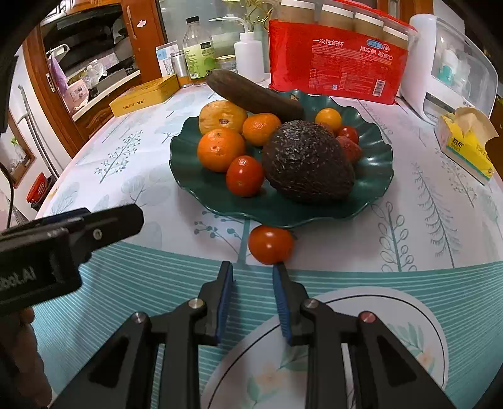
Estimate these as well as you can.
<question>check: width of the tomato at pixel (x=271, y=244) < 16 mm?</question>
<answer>No.</answer>
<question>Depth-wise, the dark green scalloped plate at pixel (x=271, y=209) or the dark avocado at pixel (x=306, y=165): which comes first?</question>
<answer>The dark avocado.</answer>
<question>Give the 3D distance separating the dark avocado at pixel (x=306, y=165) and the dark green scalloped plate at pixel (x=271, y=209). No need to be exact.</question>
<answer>Approximately 42 mm.</answer>
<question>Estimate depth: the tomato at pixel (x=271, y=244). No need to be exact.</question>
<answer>Approximately 115 mm.</answer>
